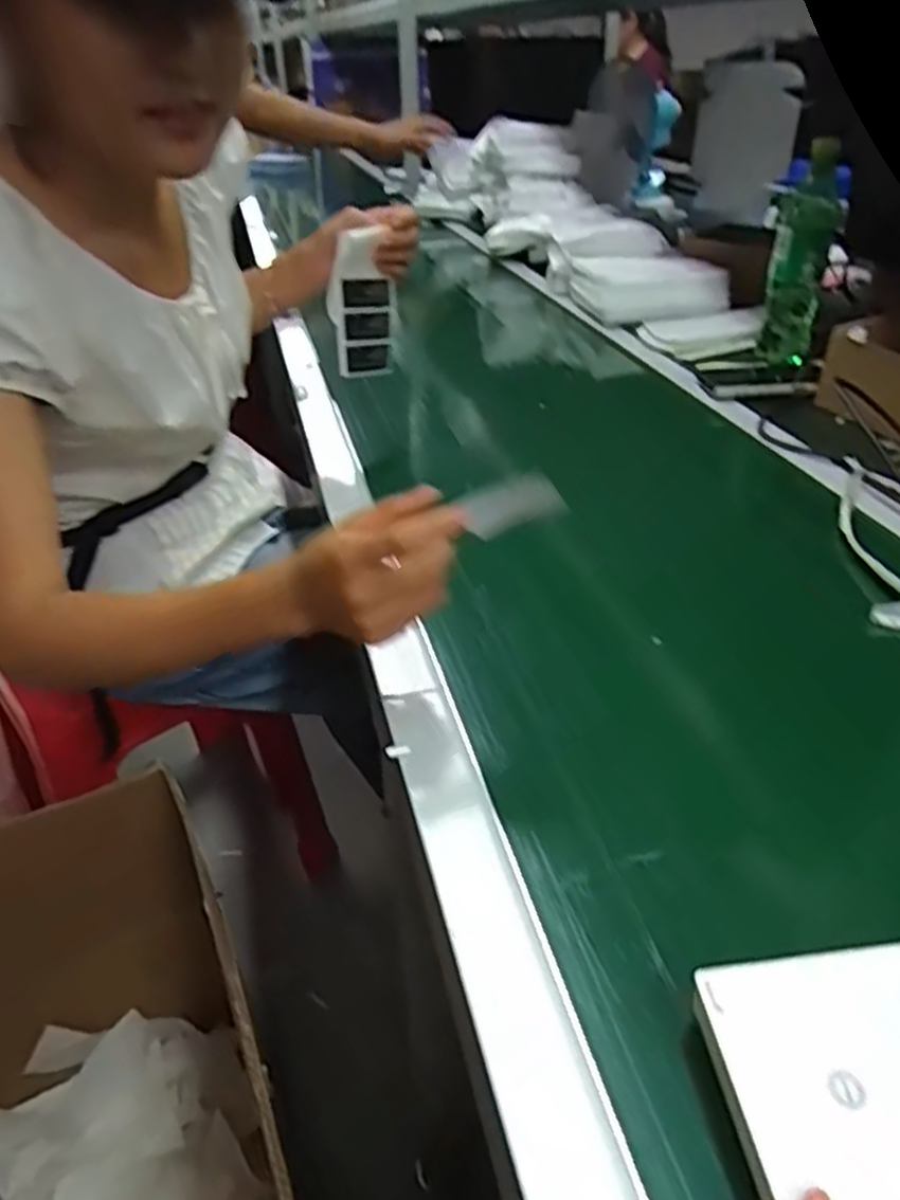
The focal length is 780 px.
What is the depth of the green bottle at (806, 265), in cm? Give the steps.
Edges: (825, 137), (782, 366)
Physical size: about 28.0 cm
Size in pixels = sqrt((825 - 782)^2 + (366 - 137)^2) = 233 px
Distance from the camera = focal length * physical size / size in pixels = 780 * 28.0 / 233 = 93.7 cm
